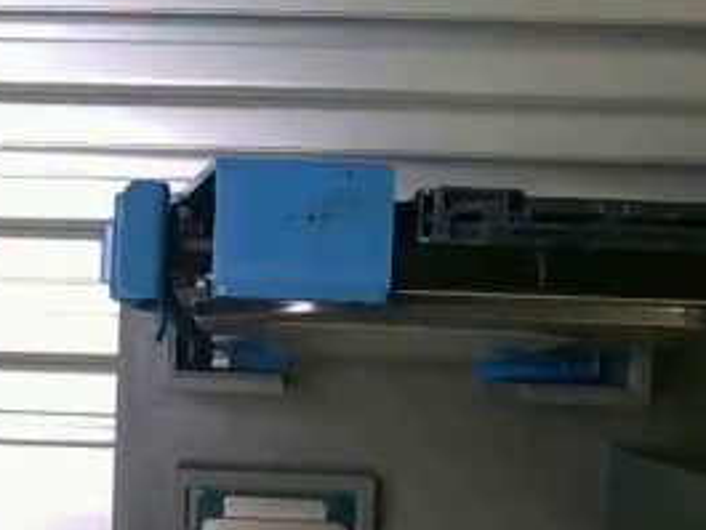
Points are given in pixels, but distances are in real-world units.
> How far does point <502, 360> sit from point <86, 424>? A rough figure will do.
12 cm
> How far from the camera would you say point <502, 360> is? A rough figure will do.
30 cm
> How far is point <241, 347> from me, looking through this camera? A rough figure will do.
29 cm
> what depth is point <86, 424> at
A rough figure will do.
30 cm
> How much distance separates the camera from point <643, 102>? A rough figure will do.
33 cm
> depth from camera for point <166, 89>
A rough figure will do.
32 cm
